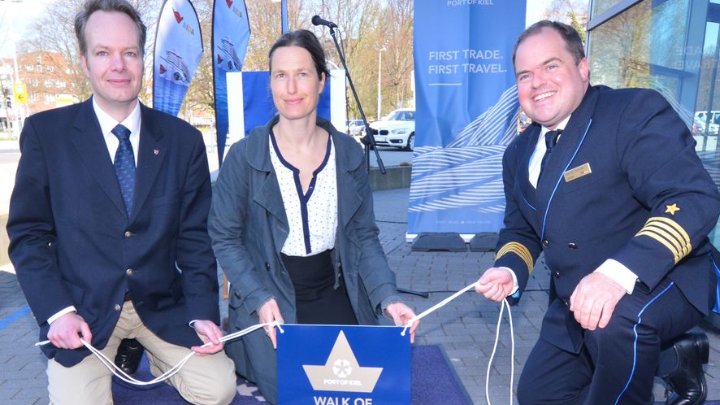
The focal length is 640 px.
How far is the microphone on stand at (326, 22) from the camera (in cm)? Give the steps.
Edges: (311, 19), (337, 25)
Actual size ≈ 24.0 cm
Size in the image = √((337 − 311)² + (25 − 19)²) = 27 px
Depth = focal length × actual size / size in the image = 640 × 24.0 / 27 = 568.9 cm
